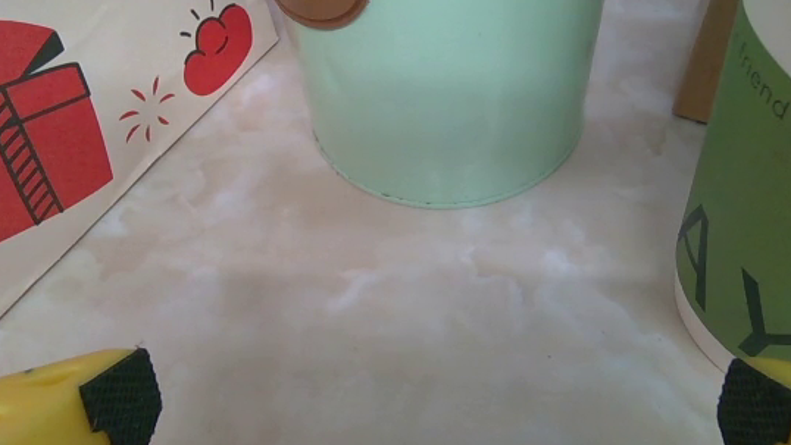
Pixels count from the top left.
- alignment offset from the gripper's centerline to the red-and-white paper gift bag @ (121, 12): left: 9.9 cm, up: 3.8 cm
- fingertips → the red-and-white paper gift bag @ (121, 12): 15.6 cm
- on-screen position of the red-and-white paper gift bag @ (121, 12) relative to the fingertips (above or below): above
